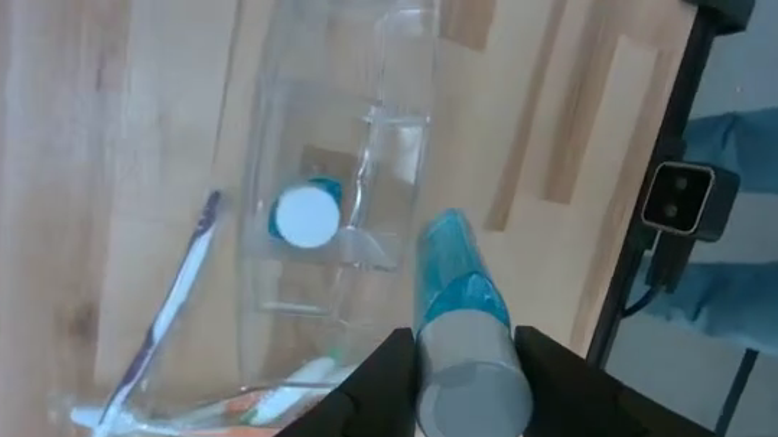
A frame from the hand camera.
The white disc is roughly 22 mm across.
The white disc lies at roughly 169 mm from the camera.
